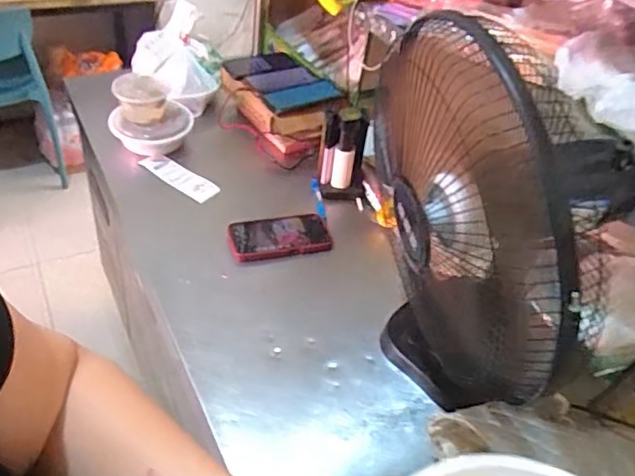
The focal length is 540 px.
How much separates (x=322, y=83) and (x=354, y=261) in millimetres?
405

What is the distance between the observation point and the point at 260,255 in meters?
0.89

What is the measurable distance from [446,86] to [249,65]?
2.471ft

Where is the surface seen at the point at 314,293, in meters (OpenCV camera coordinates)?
(-0.005, 0.087, 0.852)

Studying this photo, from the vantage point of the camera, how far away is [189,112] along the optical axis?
1.06m

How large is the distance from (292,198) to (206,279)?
0.774ft

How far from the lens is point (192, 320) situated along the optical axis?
2.546ft

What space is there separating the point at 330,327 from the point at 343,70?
570 mm

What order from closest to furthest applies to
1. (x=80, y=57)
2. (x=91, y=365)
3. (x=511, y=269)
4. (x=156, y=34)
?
(x=91, y=365)
(x=511, y=269)
(x=156, y=34)
(x=80, y=57)

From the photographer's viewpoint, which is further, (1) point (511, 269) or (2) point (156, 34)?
(2) point (156, 34)

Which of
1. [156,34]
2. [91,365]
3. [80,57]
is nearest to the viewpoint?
[91,365]

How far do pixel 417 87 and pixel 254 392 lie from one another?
439 mm

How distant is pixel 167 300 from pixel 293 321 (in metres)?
0.19

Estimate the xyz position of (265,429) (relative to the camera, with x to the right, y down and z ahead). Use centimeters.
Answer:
(-6.7, 24.5, 69.1)

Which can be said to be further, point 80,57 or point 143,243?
point 80,57

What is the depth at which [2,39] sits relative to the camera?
148.2cm

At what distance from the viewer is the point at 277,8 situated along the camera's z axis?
4.161ft

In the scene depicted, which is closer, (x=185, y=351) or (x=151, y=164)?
(x=185, y=351)

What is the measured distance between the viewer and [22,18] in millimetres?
1483

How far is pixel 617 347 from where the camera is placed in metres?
0.77

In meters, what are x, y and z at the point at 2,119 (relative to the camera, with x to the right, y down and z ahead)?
(-1.195, -0.450, 1.985)

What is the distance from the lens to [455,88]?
0.45m

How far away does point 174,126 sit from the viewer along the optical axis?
1.01 metres
